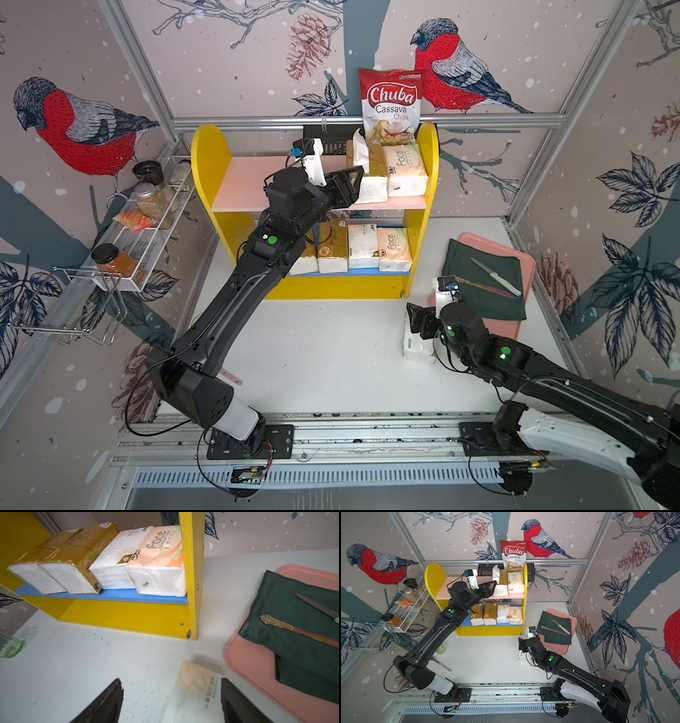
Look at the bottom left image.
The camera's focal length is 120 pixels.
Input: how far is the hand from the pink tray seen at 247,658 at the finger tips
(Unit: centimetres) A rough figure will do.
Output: about 23 cm
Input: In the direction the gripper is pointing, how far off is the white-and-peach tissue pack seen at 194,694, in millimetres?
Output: about 56 mm
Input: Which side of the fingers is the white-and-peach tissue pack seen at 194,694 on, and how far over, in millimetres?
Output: 39 mm to the right
